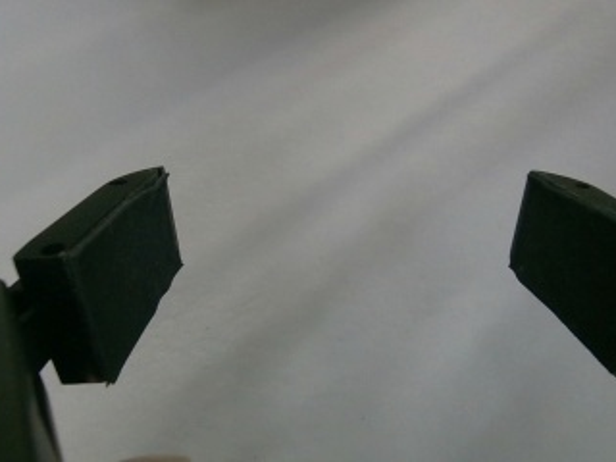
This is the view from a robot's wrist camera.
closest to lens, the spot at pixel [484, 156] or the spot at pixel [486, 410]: The spot at pixel [486, 410]
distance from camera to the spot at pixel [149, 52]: 22 cm
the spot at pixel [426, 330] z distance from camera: 15 cm
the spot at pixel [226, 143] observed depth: 19 cm
